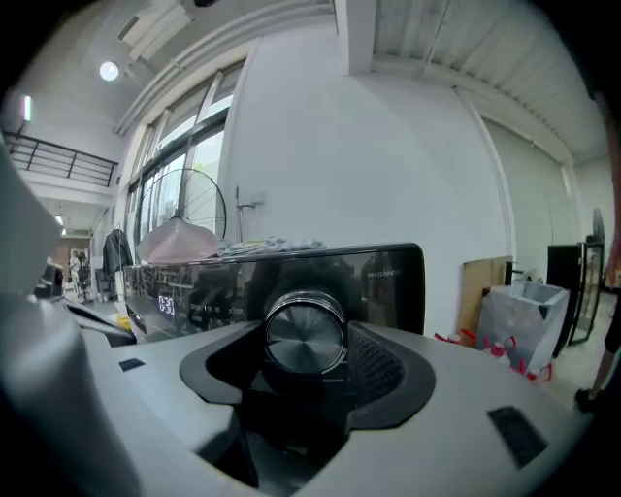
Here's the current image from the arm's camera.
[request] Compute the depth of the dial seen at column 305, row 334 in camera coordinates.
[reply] Roughly 102 millimetres.
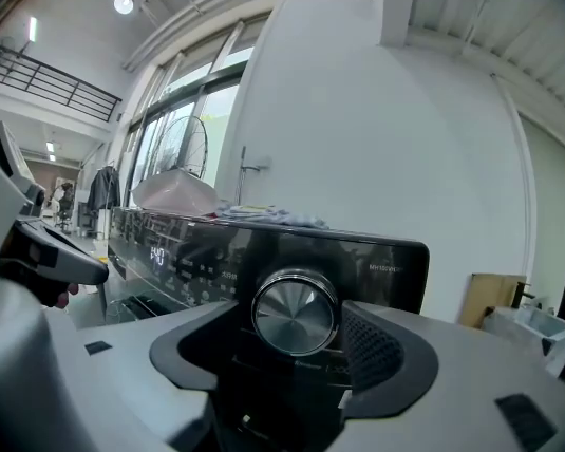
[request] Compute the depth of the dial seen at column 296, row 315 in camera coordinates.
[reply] Roughly 111 millimetres.
